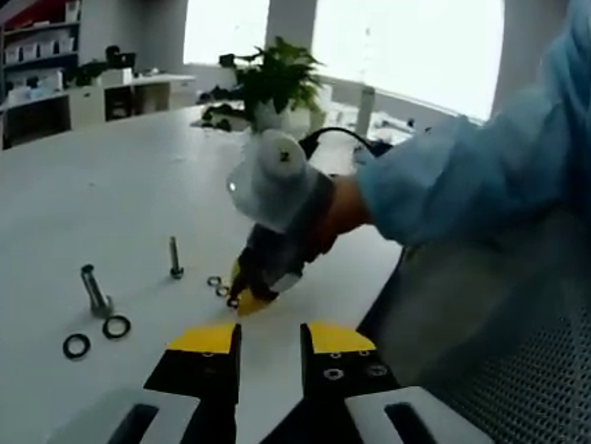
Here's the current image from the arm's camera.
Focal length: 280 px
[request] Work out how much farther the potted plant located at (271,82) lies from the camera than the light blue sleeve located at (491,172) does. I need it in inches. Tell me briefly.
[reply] About 27.8 inches.
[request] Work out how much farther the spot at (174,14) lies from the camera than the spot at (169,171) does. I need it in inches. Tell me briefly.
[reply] About 113.4 inches.
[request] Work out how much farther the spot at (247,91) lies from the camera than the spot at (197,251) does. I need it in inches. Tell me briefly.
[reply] About 20.3 inches.
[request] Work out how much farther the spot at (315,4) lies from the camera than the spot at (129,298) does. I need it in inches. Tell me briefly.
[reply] About 77.5 inches.
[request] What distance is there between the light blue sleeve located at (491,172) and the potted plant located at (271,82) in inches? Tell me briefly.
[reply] That's roughly 34.2 inches.
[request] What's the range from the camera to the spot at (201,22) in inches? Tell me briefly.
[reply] Maybe 129.8 inches.
